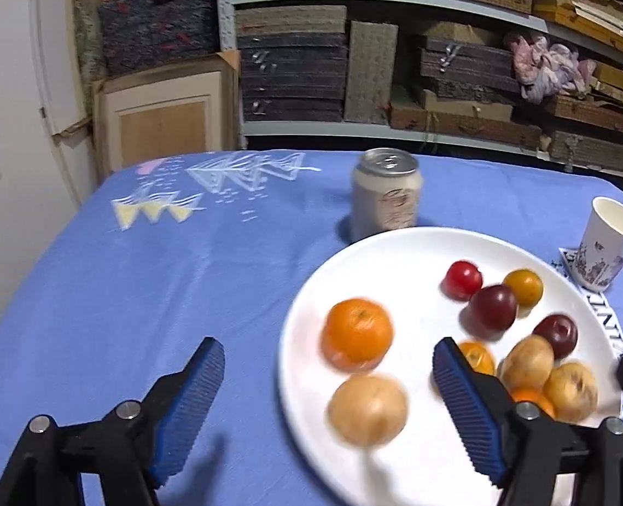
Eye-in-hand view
the spot at pixel (281, 243) range from camera: 33.7 centimetres
the spot at pixel (385, 454) range from camera: 17.2 centimetres
the spot at pixel (527, 315) range from camera: 24.5 centimetres
the spot at pixel (255, 87) range from camera: 114.8 centimetres
the spot at pixel (613, 277) range from camera: 24.7 centimetres
the spot at pixel (203, 149) range from camera: 114.4 centimetres
depth at the spot at pixel (424, 404): 19.8 centimetres
est. distance the spot at pixel (424, 404) to the spot at pixel (281, 243): 20.6 centimetres
